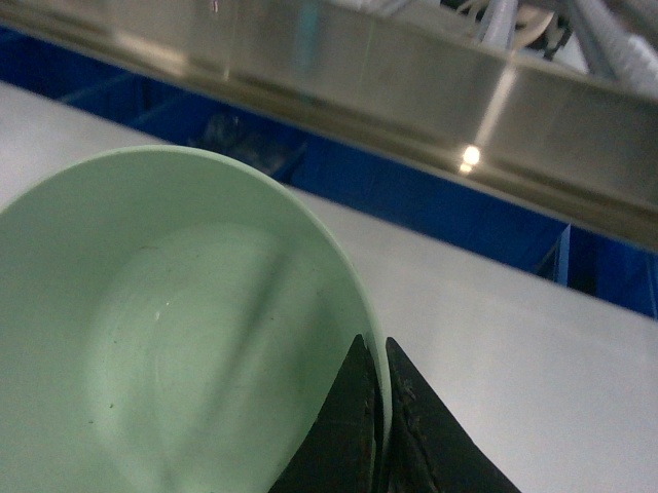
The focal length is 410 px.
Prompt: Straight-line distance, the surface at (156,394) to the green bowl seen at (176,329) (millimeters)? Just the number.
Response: 23

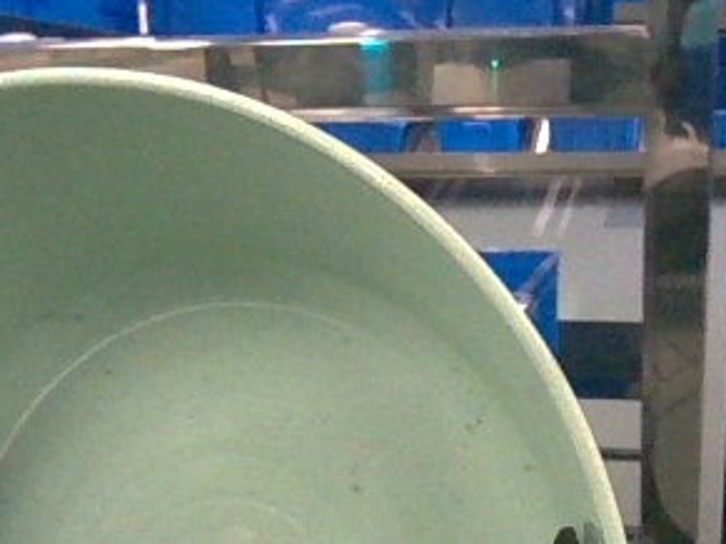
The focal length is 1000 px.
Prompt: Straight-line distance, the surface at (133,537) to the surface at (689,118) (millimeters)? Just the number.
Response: 481

